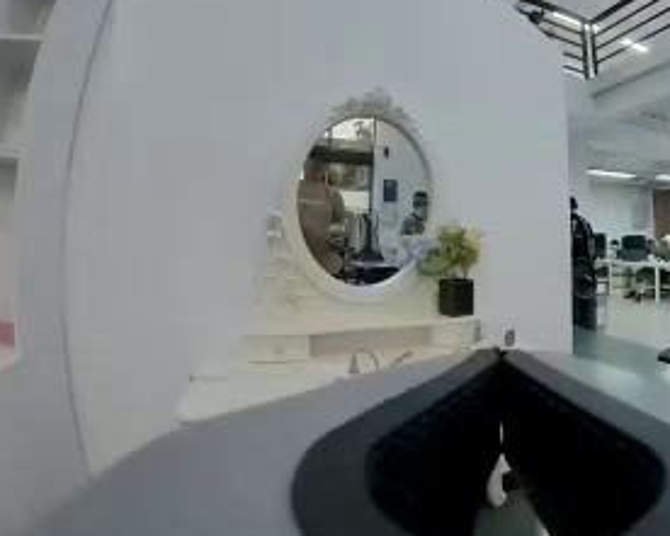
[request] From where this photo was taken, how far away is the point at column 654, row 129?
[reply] Roughly 2.993 metres
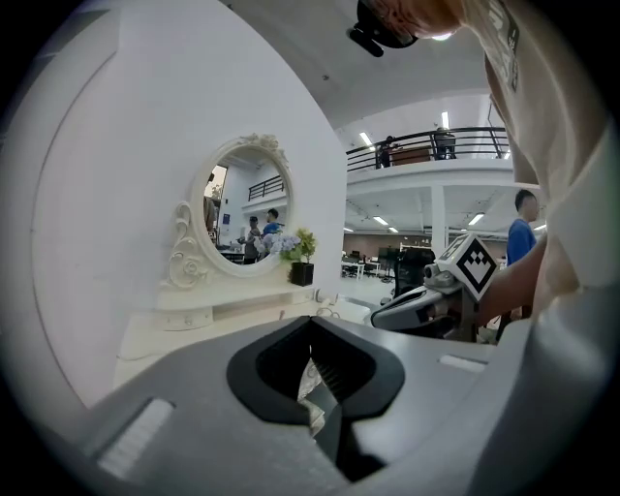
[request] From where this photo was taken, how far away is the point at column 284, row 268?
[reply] Roughly 0.818 metres
